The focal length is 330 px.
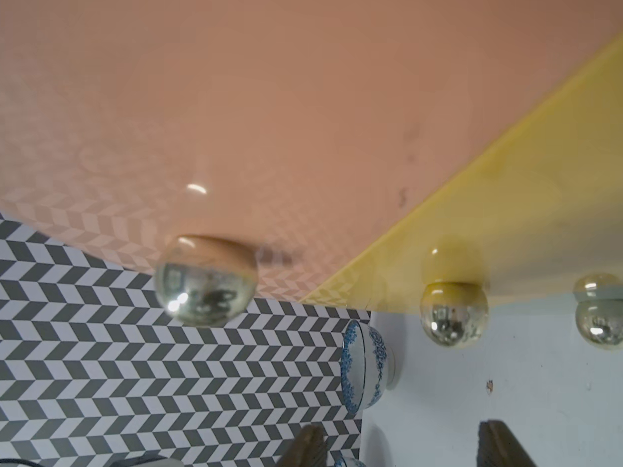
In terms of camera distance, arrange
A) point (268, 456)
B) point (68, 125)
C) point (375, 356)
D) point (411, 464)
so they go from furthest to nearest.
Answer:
point (268, 456) > point (375, 356) > point (411, 464) > point (68, 125)

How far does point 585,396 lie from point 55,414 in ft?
2.088

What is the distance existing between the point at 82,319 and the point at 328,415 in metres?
0.403

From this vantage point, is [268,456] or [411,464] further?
[268,456]

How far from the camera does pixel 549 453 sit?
18.6 cm

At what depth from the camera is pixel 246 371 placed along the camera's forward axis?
1.896 feet

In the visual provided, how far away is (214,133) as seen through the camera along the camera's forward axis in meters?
0.048

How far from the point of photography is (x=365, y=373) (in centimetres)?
39.0

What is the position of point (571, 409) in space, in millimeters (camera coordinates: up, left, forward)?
(-99, -156, 175)

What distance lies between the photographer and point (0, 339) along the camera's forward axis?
52.2 centimetres

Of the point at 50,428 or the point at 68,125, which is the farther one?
the point at 50,428

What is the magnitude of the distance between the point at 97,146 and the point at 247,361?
570 millimetres

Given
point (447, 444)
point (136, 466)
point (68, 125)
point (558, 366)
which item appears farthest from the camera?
point (447, 444)

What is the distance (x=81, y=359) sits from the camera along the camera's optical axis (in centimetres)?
53.8

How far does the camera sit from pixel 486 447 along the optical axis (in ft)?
0.236

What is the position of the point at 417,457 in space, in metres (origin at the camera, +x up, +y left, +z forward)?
(-0.213, -0.109, 0.322)

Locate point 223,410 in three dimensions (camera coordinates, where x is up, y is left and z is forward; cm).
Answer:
(-26.9, 13.6, 57.3)

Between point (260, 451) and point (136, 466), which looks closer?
point (136, 466)

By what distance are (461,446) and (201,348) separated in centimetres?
42.5

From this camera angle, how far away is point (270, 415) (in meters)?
0.584

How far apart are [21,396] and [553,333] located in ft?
2.123

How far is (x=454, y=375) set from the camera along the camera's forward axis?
28.2 centimetres

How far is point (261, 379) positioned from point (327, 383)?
0.116 meters
